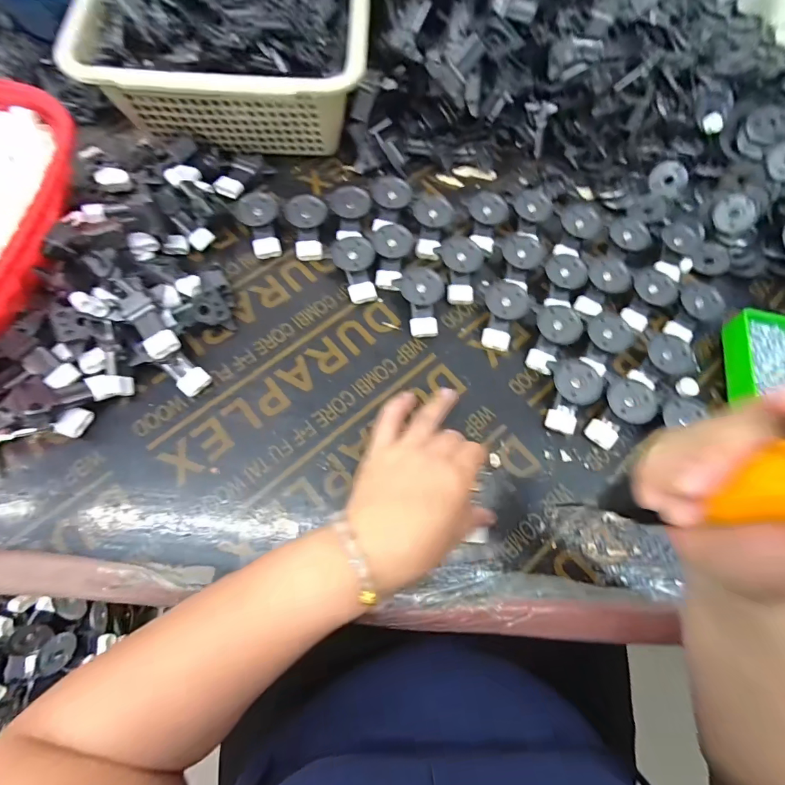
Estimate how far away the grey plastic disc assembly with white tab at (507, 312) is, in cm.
43.0
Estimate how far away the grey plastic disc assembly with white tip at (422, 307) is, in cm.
43.3
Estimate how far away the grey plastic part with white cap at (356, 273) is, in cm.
44.4
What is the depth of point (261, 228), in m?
0.45
